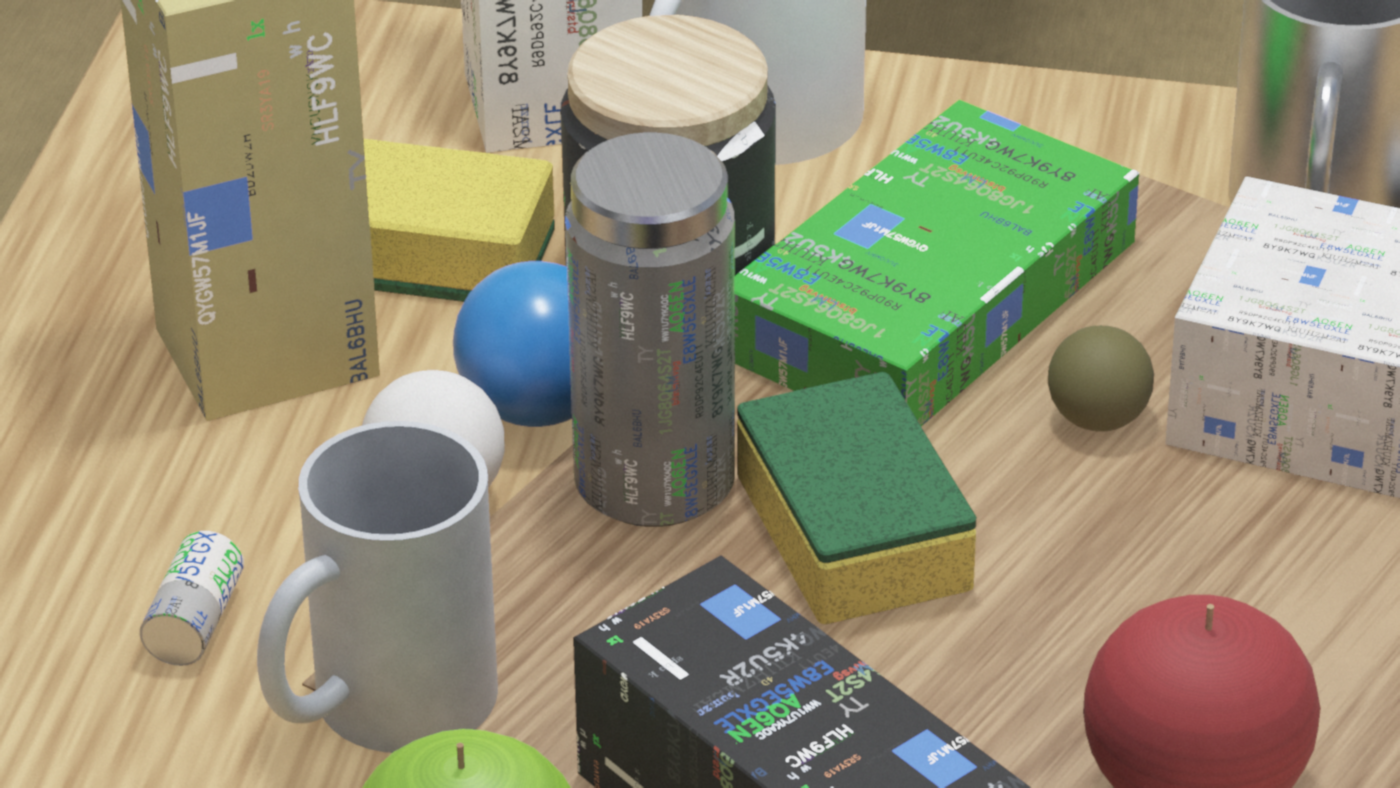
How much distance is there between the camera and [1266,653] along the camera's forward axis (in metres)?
1.49

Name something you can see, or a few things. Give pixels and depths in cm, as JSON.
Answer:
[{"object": "sponge", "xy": [855, 498], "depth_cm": 161.1}, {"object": "ball", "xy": [518, 343], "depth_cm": 166.3}]

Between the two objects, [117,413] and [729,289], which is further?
[117,413]

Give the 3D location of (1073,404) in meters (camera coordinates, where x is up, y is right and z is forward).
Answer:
(-0.004, 0.149, 1.681)

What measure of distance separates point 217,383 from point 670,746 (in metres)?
0.32

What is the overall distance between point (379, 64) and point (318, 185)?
0.858 feet

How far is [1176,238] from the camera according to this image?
180.7 cm

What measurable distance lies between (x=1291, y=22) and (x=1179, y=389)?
6.80 inches

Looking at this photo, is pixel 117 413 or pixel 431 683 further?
pixel 117 413

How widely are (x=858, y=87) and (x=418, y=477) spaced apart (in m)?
0.39

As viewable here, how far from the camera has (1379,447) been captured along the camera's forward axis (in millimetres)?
1655

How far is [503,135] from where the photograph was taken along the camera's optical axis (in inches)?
73.18

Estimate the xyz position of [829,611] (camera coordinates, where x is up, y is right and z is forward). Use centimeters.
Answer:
(-8.3, 4.9, 160.4)

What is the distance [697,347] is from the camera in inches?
63.05

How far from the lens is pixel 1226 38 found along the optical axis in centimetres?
314.3

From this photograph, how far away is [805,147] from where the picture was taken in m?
1.85

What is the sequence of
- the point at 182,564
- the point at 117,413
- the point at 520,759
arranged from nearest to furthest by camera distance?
the point at 520,759, the point at 182,564, the point at 117,413

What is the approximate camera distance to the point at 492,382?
167.1 centimetres
